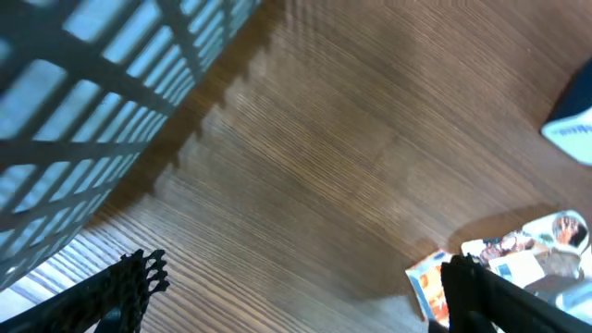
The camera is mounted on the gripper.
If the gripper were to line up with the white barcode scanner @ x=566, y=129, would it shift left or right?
right
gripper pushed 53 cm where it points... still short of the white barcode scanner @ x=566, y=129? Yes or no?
No.
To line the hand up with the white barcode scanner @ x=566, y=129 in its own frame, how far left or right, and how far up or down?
29.8 cm to the right and 3.5 cm down.
